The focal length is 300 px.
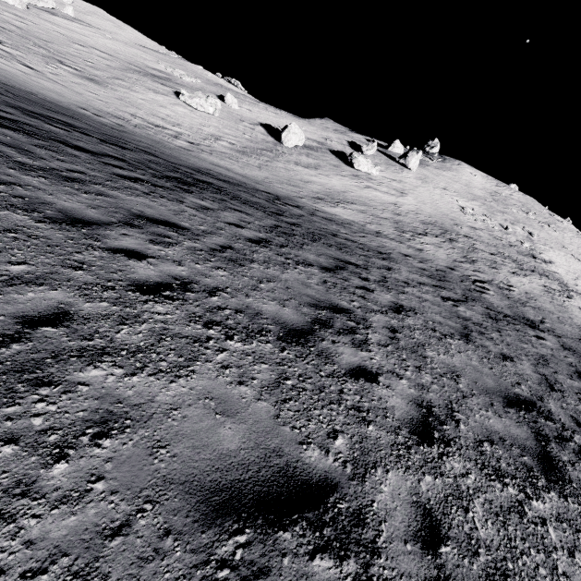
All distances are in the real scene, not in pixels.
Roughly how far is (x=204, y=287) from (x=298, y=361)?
195 cm

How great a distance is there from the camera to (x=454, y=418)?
437cm

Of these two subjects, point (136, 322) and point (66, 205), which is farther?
point (66, 205)

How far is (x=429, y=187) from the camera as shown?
36.4m

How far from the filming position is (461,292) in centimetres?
1293

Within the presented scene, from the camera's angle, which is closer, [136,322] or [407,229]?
[136,322]

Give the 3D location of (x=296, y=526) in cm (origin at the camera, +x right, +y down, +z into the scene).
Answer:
(4, 178, 221)

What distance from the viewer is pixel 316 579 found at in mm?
1979

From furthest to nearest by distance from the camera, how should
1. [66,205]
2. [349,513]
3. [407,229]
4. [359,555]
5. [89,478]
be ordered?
[407,229] > [66,205] > [349,513] > [359,555] > [89,478]

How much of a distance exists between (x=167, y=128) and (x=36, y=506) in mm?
25207

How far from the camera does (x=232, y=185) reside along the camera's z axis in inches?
558

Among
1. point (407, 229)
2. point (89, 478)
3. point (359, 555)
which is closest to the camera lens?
point (89, 478)

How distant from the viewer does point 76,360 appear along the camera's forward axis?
2687mm

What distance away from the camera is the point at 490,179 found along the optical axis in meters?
57.3

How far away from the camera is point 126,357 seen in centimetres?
295

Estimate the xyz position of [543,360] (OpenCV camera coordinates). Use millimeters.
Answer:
(7697, 2133, 8959)

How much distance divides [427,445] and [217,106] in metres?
31.6

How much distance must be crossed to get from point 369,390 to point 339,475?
1.57 meters

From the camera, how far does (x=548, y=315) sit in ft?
50.0

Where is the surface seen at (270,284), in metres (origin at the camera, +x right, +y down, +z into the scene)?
(-0.41, -0.13, 5.93)

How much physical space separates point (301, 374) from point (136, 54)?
46783 mm

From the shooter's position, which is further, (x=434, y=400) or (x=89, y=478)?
(x=434, y=400)

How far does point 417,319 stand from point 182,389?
6521 millimetres
